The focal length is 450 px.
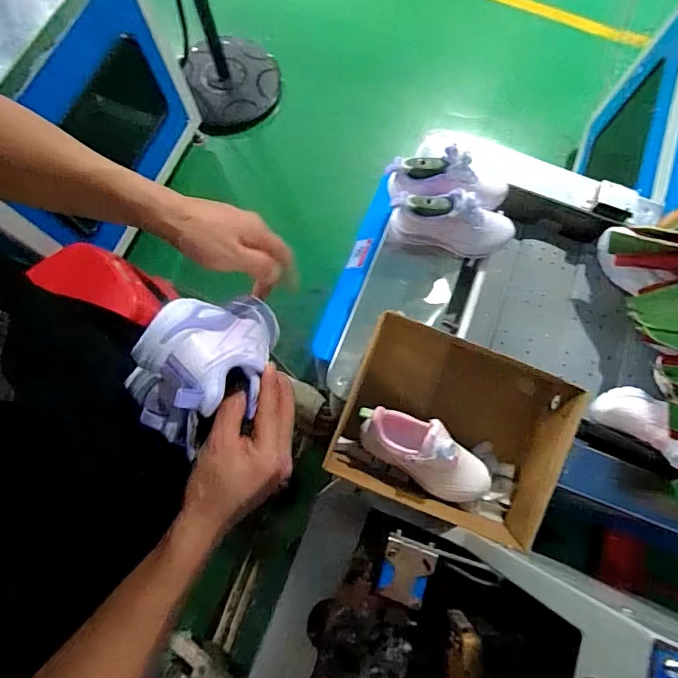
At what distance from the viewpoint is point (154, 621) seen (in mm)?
376

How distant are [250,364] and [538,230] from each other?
769mm

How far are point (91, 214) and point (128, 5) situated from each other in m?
1.09

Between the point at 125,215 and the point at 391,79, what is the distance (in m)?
2.17

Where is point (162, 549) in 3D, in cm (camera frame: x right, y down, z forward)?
(-15.0, 17.9, 40.0)

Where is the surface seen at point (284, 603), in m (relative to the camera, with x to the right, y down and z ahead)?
(-0.102, 0.498, 0.885)

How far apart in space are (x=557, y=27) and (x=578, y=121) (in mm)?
494

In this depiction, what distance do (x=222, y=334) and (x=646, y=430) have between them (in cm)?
69.0

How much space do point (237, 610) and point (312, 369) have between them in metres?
0.73

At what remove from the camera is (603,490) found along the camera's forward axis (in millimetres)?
758

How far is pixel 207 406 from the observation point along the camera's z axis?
37.6 centimetres

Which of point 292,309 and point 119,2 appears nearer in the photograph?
point 119,2

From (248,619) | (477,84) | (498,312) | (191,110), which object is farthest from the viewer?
(477,84)

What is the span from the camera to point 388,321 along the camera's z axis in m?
0.75

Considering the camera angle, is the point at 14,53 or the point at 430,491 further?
the point at 14,53

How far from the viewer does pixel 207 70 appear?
66.78 inches

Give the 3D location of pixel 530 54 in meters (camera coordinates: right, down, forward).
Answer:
(0.850, -1.271, 1.926)

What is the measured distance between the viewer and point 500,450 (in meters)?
0.76

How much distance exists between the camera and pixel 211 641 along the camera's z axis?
130.5 centimetres

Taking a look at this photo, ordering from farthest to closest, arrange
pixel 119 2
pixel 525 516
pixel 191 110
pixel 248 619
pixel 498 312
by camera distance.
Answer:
pixel 191 110 > pixel 248 619 > pixel 119 2 > pixel 498 312 > pixel 525 516

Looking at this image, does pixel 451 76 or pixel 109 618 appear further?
pixel 451 76

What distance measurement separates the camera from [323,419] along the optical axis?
1.45 m

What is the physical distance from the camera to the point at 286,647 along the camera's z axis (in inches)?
32.17
